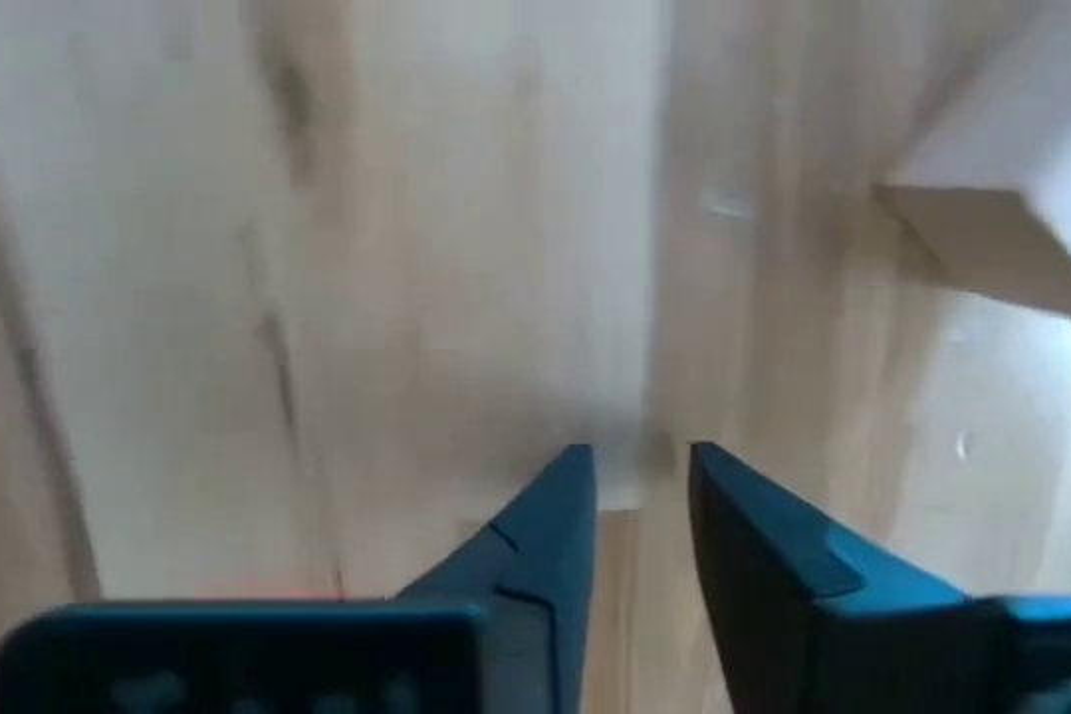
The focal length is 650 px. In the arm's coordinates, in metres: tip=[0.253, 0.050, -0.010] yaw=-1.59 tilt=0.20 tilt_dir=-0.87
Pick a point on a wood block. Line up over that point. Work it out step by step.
Wood block: pixel (1044, 185)
Where the gripper would land: (643, 458)
Offset right in the image ≈ 0.046 m
Offset up in the image ≈ 0.046 m
Image right, in the arm's axes = (cos(yaw), sin(yaw)) = (cos(-1.59), sin(-1.59)) = (-0.019, -1.000)
Image up, in the arm's axes = (-sin(yaw), cos(yaw)) = (1.000, -0.019)
Move = offset right × image right + offset up × image up = 0.046 × (-0.019, -1.000) + 0.046 × (1.000, -0.019) = (0.045, -0.047) m
New position = tip + move = (0.253, 0.050) + (0.045, -0.047) = (0.298, 0.003) m
Distance to move = √(0.045² + (-0.047)²) = 0.065 m
Lined up before the move (within 0.02 m)? 0.065 ≥ 0.02, so no
